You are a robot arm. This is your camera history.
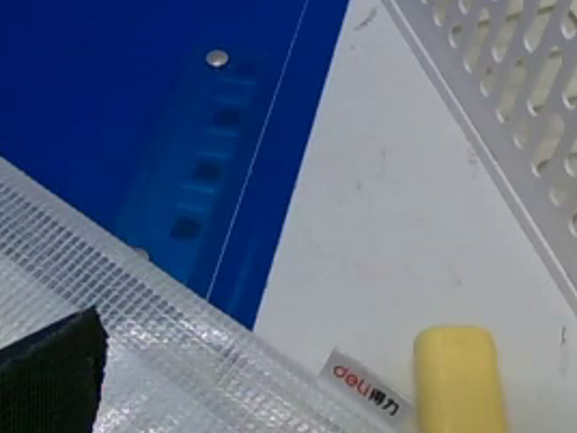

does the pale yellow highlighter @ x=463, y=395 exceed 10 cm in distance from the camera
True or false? True.
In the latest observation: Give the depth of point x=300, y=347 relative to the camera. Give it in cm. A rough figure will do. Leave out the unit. 25
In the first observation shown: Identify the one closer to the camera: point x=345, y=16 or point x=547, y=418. point x=547, y=418
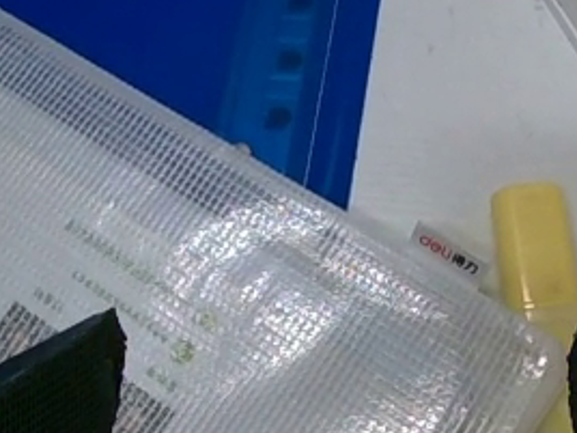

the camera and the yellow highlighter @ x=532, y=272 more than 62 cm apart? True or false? False.
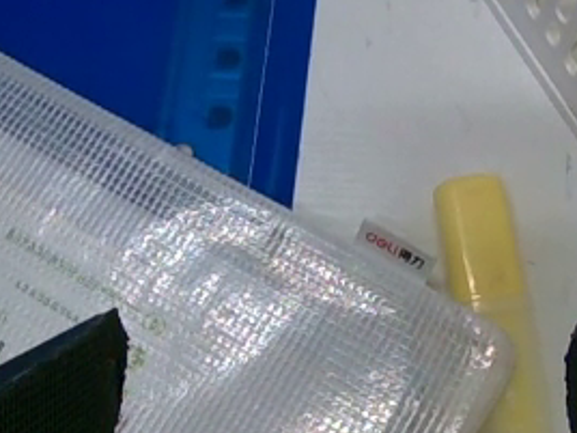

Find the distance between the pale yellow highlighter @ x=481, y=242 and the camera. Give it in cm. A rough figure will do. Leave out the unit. 26
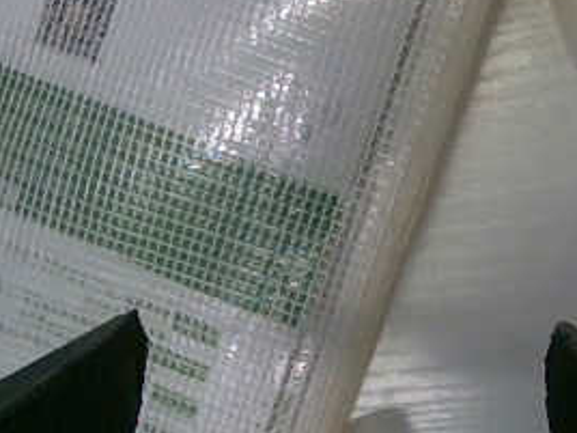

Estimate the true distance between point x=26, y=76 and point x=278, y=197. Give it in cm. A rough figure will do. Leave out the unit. 8
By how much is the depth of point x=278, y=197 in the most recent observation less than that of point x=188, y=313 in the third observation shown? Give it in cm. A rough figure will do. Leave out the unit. 4
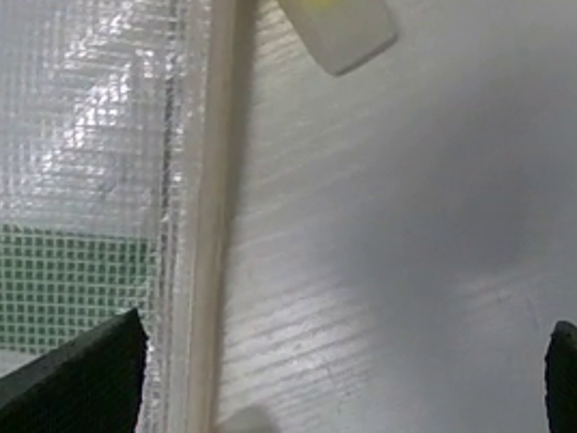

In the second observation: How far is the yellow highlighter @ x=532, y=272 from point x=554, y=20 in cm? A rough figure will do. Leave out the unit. 10
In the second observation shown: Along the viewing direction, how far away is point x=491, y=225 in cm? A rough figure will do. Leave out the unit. 27
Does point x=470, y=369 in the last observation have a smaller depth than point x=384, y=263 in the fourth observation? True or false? False.
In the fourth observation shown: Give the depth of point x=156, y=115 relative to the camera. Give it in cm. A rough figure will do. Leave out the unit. 22
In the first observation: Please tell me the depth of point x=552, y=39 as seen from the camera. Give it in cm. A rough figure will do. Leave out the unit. 24
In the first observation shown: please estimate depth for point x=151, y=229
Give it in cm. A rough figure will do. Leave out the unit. 26
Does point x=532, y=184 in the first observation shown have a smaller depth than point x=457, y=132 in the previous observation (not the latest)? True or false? False.
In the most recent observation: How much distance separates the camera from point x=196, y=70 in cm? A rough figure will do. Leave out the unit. 22
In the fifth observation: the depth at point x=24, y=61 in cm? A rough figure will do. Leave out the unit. 23
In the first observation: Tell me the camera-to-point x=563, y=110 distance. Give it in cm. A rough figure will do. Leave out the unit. 24
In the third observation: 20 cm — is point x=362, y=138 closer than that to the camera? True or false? False.
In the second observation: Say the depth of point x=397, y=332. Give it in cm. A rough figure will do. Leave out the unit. 25
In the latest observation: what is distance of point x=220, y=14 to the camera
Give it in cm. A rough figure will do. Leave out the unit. 22
